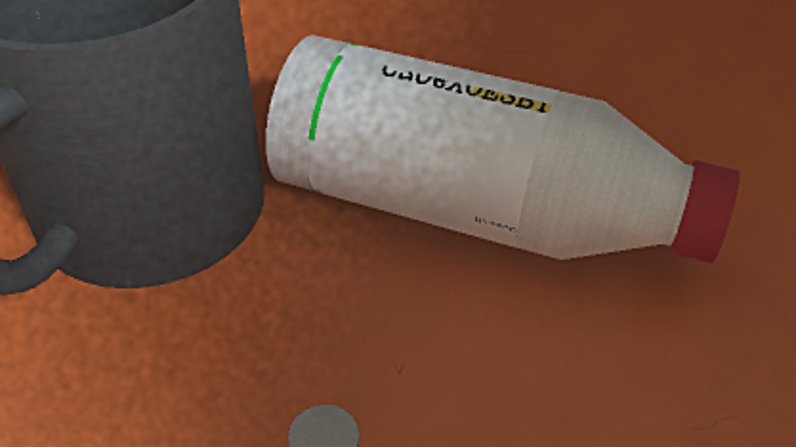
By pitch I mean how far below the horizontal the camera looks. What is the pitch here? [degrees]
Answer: 46
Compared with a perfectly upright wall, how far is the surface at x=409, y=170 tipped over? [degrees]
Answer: 20
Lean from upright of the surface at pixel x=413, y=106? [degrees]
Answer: 64
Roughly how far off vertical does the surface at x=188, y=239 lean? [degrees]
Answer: 0
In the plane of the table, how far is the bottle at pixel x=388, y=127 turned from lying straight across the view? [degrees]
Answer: 21
